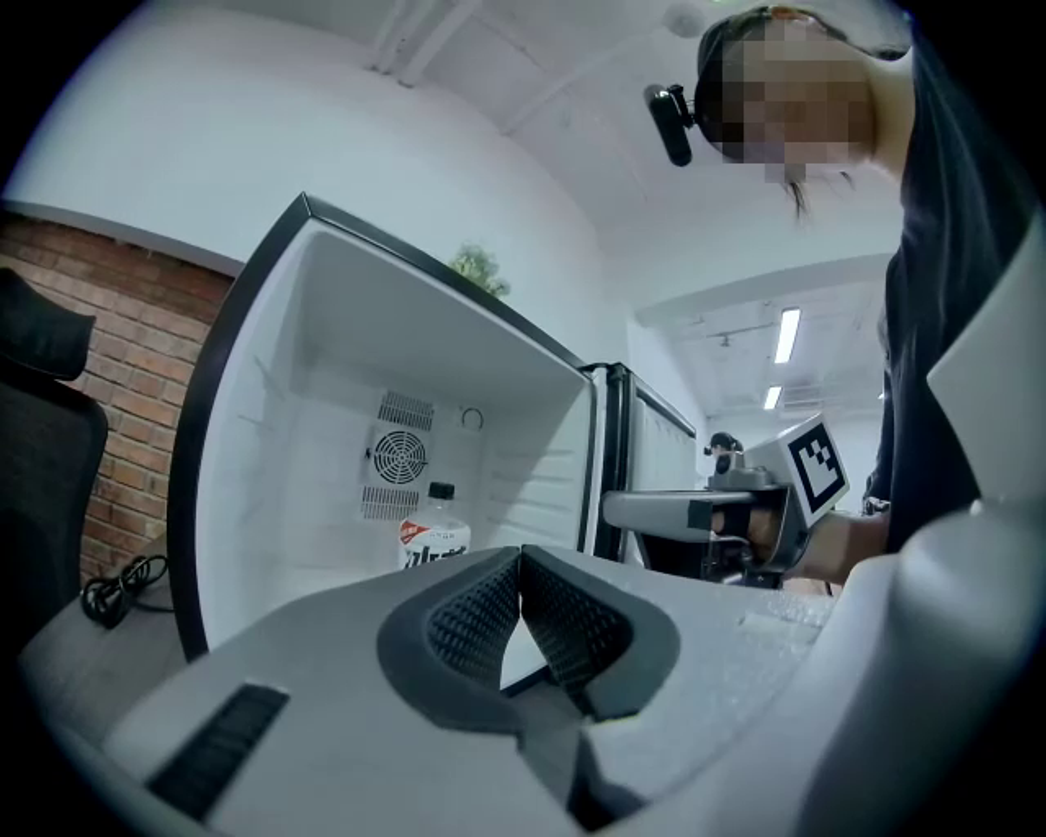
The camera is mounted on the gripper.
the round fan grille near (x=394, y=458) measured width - 8.4 cm.
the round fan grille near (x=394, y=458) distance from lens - 35.1 cm.
